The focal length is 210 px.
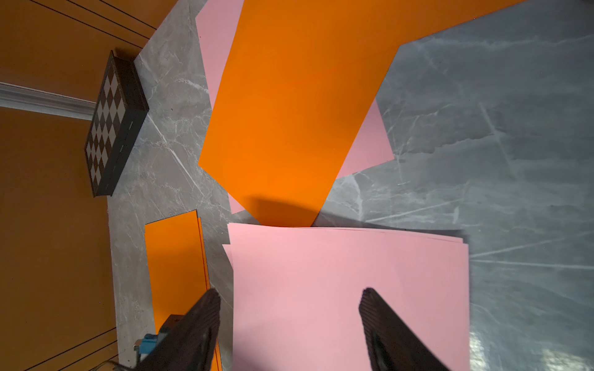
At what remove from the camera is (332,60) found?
199 millimetres

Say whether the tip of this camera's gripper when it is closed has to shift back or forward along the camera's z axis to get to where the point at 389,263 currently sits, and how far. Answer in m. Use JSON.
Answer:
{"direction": "forward", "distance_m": 0.076}

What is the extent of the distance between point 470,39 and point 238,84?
0.236 metres

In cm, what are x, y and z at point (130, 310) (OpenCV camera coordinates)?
(-40.2, 30.3, 52.0)

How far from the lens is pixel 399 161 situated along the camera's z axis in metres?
0.167

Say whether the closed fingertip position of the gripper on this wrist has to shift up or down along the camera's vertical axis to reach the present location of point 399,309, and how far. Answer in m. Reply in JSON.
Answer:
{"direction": "down", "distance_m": 0.046}

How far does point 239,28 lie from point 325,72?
0.151m

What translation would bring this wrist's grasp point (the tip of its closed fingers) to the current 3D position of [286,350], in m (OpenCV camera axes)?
(-0.005, 0.126, 0.138)

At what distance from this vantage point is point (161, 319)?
41.7 centimetres

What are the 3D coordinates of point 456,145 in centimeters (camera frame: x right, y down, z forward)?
(11.7, -2.4, 14.6)

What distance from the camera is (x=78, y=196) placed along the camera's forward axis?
600 mm

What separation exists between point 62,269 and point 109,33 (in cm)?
56.8

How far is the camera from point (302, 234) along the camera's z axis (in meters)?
0.219

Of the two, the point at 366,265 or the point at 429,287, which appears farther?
the point at 366,265

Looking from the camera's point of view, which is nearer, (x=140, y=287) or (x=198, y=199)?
(x=198, y=199)

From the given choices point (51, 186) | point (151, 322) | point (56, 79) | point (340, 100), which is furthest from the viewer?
point (51, 186)

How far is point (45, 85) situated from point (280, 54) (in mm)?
704

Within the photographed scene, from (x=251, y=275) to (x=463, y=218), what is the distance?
22.3 centimetres

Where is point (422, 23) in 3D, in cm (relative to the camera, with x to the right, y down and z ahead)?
(10.0, -11.1, 15.7)

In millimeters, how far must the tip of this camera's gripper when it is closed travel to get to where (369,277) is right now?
113

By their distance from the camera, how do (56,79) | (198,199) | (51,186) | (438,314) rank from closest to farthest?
1. (438,314)
2. (198,199)
3. (56,79)
4. (51,186)

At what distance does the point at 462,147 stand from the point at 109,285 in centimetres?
86.3

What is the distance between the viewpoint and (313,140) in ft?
0.697

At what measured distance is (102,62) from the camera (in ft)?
1.619

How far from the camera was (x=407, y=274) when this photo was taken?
164 mm

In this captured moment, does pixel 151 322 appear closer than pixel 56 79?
Yes

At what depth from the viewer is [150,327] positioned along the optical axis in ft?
1.476
